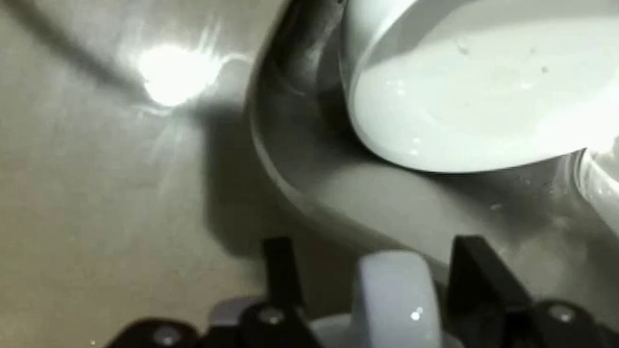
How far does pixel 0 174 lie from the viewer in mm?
179

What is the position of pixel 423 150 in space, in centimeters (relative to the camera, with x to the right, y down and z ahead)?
(5.0, -1.0, 31.7)

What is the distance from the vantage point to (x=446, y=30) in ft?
0.91

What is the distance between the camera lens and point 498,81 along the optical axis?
0.30 m

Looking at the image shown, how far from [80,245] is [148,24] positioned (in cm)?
6.2

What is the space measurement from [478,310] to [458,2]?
0.15 metres

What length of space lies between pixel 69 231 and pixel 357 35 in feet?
0.40

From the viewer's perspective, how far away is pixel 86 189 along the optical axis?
0.594ft

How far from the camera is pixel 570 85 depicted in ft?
1.02

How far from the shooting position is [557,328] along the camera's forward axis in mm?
125

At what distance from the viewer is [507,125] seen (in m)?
0.32

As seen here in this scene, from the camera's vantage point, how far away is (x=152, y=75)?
173 millimetres

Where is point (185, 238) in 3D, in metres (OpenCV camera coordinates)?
(-0.033, 0.017, 0.186)

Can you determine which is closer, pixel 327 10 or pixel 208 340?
pixel 208 340

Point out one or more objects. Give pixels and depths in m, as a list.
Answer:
- tilted white bowl (557, 44): 0.289 m

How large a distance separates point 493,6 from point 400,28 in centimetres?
3.4

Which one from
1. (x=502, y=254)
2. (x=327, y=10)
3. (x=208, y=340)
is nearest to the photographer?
(x=208, y=340)

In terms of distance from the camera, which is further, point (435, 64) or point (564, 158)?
point (564, 158)
